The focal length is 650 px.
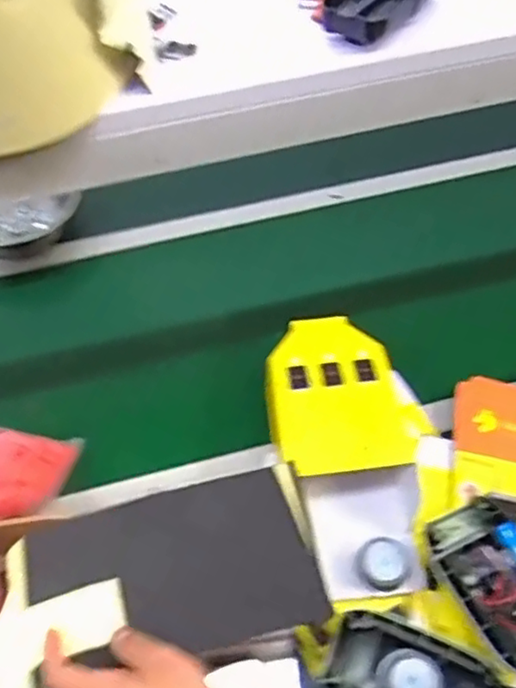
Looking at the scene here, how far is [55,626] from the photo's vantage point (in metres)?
0.517

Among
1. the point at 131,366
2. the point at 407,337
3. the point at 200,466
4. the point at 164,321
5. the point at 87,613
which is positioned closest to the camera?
the point at 87,613

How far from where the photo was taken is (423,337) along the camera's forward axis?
105.7cm

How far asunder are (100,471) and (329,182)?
0.584 meters

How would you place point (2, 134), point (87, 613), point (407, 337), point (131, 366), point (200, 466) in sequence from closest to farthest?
point (2, 134)
point (87, 613)
point (200, 466)
point (131, 366)
point (407, 337)

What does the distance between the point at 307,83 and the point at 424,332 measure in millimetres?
675

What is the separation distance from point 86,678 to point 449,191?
0.936 metres

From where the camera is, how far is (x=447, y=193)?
1120 millimetres

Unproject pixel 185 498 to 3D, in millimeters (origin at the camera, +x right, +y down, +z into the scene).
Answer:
(-71, 149, 635)

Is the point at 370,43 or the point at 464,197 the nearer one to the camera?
the point at 370,43

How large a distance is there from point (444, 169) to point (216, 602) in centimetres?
80.2

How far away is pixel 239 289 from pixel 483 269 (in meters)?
0.407

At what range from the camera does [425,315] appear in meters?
1.024

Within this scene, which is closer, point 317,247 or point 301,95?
point 301,95

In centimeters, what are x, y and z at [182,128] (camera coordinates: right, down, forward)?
(-5.1, -14.5, 43.1)

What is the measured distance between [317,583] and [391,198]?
0.696 metres

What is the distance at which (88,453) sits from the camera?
853 mm

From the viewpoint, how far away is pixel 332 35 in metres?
0.458

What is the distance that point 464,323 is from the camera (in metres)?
1.033

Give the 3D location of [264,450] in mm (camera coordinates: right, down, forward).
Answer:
(7, 130, 804)

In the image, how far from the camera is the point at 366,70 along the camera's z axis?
0.440 m

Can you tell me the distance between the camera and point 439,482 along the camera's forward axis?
76.4cm
